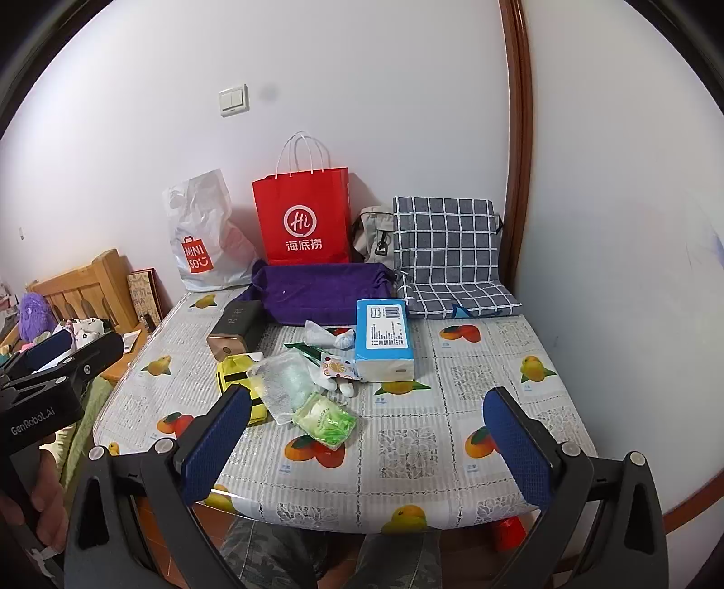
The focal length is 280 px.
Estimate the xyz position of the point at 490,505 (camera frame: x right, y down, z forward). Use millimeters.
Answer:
(151, 241, 254)

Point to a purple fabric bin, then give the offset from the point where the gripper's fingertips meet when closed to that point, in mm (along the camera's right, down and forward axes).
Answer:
(321,292), offset (-112, -74, 536)

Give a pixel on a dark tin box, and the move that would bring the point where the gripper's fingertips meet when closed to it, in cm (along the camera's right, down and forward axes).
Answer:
(235, 330), offset (-23.7, 0.3, 33.1)

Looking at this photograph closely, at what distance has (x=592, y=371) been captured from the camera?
44.3cm

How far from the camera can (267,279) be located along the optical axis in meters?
0.707

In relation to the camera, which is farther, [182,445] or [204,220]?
[204,220]

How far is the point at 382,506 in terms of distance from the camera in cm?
27.1

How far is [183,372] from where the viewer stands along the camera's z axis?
0.453 metres

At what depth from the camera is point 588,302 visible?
0.467 metres

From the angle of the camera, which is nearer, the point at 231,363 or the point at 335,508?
the point at 335,508

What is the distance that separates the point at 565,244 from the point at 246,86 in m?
0.937

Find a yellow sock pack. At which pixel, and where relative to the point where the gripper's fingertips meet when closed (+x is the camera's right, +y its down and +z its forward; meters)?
[233, 369], offset (-0.209, 0.059, 0.261)

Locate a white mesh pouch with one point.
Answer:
(284, 380)

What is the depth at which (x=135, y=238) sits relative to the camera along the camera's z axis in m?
0.772

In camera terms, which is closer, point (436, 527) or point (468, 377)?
point (436, 527)

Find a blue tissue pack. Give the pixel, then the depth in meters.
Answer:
(383,338), 0.440 meters

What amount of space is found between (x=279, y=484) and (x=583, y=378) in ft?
2.056

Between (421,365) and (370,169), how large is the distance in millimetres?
541

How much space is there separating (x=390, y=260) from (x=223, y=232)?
43.0 centimetres

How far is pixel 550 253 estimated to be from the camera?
60.5 cm

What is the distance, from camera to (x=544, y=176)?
1.857 ft

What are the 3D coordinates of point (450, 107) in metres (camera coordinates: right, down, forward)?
(0.225, -0.547, 0.592)

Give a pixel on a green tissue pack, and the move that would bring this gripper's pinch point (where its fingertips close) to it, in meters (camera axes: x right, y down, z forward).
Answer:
[326,421], offset (-0.057, 0.117, 0.224)
